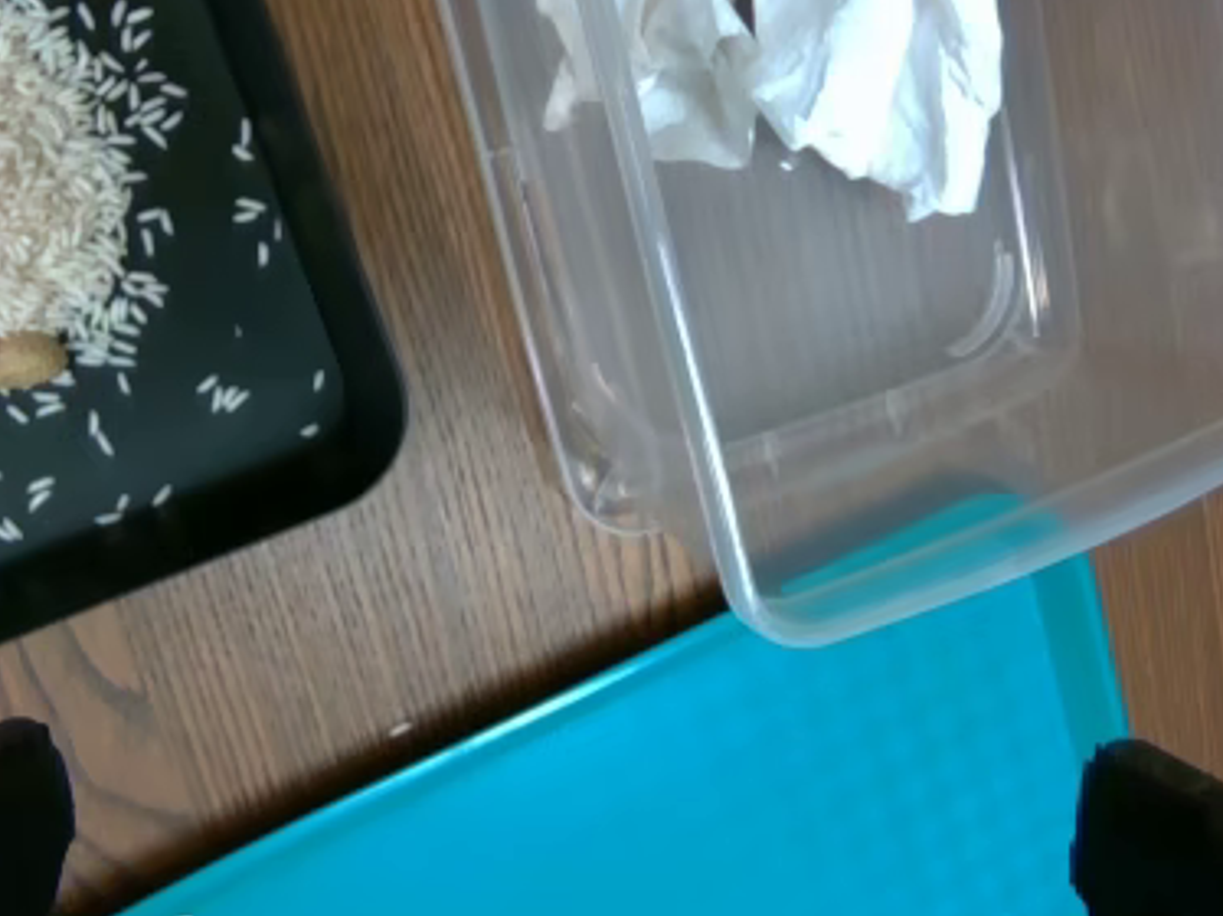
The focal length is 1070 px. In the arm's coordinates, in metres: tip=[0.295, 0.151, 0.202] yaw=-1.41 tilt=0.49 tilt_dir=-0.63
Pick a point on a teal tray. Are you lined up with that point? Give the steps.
Teal tray: pixel (773, 816)
Going straight down, the gripper lands at: (303, 440)
Gap right in the picture ≈ 0.151 m
Gap up in the picture ≈ -0.133 m
Picture right, in the arm's axes = (cos(yaw), sin(yaw)) = (cos(-1.41), sin(-1.41)) = (0.160, -0.987)
Picture up, in the arm's axes = (-sin(yaw), cos(yaw)) = (0.987, 0.160)
Move = gap right × picture right + gap up × picture up = 0.151 × (0.160, -0.987) + (-0.133) × (0.987, 0.160) = (-0.107, -0.170) m
New position = tip + move = (0.295, 0.151) + (-0.107, -0.170) = (0.188, -0.019) m
Length of the move = √((-0.107)² + (-0.170)²) = 0.201 m
Lined up (within 0.02 m)? 0.201 ≥ 0.02, so no
